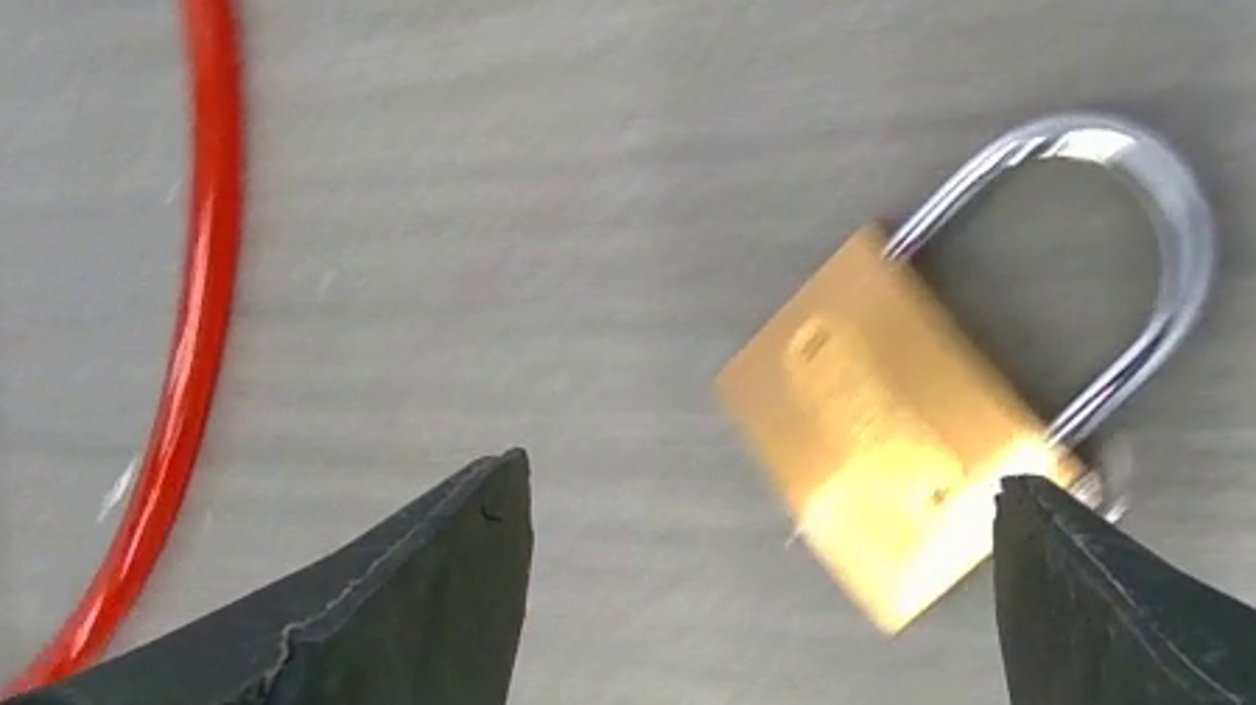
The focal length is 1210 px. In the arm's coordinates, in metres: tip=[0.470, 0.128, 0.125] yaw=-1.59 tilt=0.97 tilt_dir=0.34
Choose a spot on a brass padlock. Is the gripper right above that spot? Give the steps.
Brass padlock: at (885, 421)
Going straight down, the gripper lands at: (1009, 438)
Offset right in the image ≈ -0.020 m
Offset up in the image ≈ 0.004 m
Image right, in the arm's axes = (cos(yaw), sin(yaw)) = (cos(-1.59), sin(-1.59)) = (-0.019, -1.000)
Image up, in the arm's axes = (-sin(yaw), cos(yaw)) = (1.000, -0.019)
Move = offset right × image right + offset up × image up = -0.020 × (-0.019, -1.000) + 0.004 × (1.000, -0.019) = (0.004, 0.020) m
Target = tip + move = (0.470, 0.128) + (0.004, 0.020) = (0.474, 0.148) m
Length of the move = √(0.004² + 0.020²) = 0.02040 m
Lined up (within 0.02 m)? 0.02040 ≥ 0.02, so no
